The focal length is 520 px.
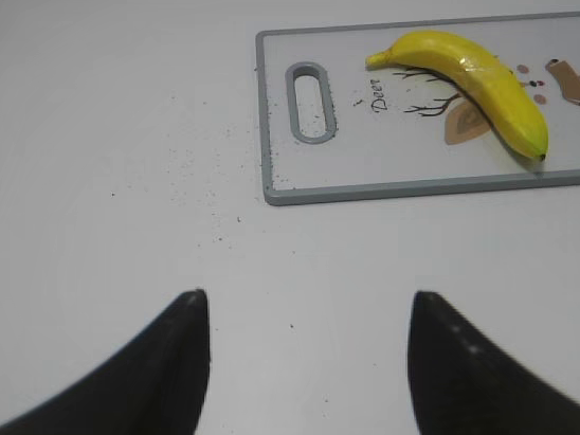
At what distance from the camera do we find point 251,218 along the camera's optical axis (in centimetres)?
40.9

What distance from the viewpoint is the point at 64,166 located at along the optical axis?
1.487 ft

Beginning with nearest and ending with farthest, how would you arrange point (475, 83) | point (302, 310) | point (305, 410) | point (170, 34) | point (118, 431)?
point (118, 431) < point (305, 410) < point (302, 310) < point (475, 83) < point (170, 34)

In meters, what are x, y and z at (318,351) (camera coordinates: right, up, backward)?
(0.018, -0.087, -0.343)

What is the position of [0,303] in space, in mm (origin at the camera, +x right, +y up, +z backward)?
(-204, -60, -377)

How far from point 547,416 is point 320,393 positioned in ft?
0.88

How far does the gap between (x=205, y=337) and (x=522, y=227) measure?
13.17 inches

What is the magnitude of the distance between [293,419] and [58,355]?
160 mm

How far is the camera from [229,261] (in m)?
0.39

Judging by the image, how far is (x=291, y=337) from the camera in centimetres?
35.0

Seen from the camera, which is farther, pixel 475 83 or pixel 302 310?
pixel 475 83

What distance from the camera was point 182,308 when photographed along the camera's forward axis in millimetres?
107

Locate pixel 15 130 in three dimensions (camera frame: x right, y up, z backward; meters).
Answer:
(-0.253, 0.080, -0.484)

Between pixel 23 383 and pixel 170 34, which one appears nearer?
pixel 23 383

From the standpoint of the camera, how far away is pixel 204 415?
0.32 metres

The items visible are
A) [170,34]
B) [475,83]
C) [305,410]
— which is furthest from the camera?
[170,34]

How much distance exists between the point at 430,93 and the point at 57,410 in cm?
45.5

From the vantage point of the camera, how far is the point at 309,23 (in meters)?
0.56

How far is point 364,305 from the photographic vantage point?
0.36 m

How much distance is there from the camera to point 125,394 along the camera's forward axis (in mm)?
78

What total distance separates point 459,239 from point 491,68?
160 mm

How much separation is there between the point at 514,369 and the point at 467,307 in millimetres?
284
